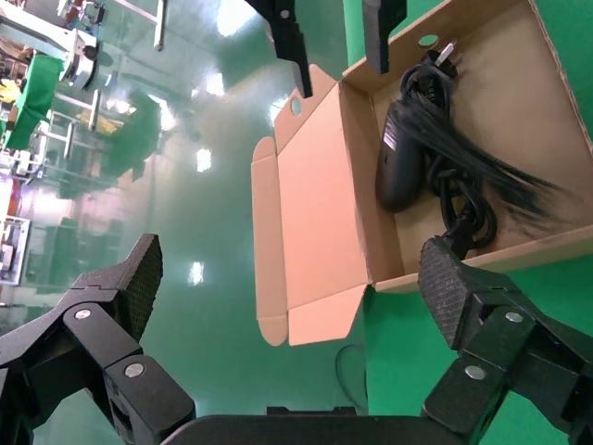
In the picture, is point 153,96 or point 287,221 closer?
point 287,221

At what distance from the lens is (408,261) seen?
0.401 meters

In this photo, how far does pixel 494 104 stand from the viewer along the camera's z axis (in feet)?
1.208

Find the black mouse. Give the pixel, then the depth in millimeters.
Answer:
[398, 162], 385 millimeters

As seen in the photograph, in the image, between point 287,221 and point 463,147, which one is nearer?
point 463,147

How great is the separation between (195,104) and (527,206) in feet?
8.223

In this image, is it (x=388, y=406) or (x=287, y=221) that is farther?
(x=287, y=221)

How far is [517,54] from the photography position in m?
0.360

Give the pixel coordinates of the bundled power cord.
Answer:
(464, 191)

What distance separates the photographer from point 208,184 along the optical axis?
7.377 ft

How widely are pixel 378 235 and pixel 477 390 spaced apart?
31.8 cm

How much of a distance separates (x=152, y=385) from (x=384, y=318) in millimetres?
354

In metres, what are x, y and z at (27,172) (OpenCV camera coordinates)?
(-3.614, -0.667, 5.125)

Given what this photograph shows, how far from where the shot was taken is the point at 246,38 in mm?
2348

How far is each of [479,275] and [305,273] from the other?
344 millimetres

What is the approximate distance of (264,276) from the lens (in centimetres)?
55.4

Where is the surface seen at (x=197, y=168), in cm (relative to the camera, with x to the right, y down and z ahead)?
(-59.0, -32.2, 236.6)

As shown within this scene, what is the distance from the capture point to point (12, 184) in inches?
198.33

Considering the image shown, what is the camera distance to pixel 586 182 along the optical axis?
0.311 metres
